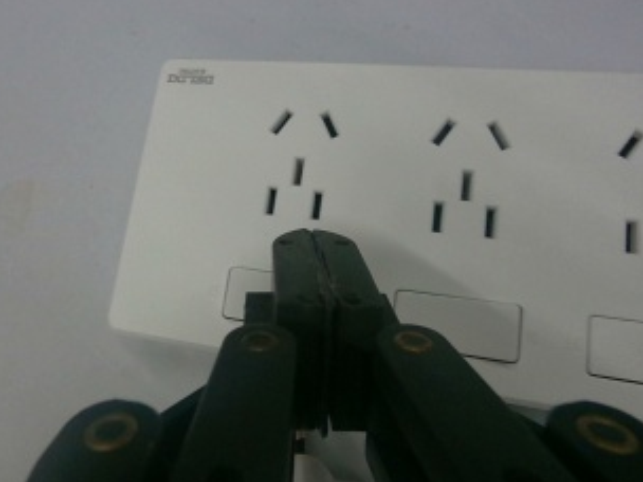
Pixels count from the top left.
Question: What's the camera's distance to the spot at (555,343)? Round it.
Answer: 11cm.

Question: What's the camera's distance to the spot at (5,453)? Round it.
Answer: 14cm.

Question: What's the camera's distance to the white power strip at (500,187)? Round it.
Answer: 12cm.

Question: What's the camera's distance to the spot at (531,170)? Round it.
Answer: 12cm.

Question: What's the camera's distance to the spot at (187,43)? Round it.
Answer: 17cm.

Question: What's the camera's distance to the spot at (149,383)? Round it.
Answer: 14cm.

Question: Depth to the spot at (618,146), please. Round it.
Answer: 12cm.

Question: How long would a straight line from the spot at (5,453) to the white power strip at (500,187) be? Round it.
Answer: 18cm.

